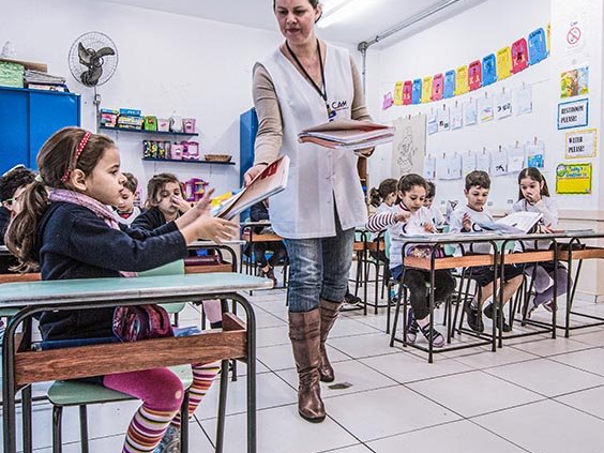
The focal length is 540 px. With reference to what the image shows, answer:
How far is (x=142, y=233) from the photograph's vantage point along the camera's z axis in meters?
1.44

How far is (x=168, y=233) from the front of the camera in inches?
47.5

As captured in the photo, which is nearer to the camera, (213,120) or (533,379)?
(533,379)

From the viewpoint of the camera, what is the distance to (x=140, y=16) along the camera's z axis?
6.46 metres

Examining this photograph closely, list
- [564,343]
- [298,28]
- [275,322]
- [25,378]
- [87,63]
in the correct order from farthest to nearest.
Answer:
[87,63]
[275,322]
[564,343]
[298,28]
[25,378]

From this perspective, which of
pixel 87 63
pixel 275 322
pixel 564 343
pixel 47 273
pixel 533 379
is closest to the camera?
pixel 47 273

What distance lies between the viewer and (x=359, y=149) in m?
1.88

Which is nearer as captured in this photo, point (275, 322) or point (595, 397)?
point (595, 397)

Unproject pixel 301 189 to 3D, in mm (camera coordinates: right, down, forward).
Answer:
(1, -136, 1930)

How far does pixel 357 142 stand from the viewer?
1.66 m

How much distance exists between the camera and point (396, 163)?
7.09 m

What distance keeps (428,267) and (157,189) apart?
4.97 ft

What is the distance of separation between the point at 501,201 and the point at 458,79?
156 cm

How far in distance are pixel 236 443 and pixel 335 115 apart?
121 centimetres

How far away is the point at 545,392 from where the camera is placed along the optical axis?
88.3 inches

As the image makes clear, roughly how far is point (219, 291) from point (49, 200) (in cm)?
51

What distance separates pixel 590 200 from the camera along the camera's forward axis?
4343 millimetres

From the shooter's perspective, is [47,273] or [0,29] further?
[0,29]

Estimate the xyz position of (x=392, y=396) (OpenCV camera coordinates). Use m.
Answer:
(0.38, 0.70, 2.22)

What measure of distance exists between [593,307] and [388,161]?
3.60 metres

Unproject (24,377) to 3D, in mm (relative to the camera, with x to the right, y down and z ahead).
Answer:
(-493, 268, 977)

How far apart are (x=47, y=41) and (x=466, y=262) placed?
5.43 meters

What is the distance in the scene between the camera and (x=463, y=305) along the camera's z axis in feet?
12.6
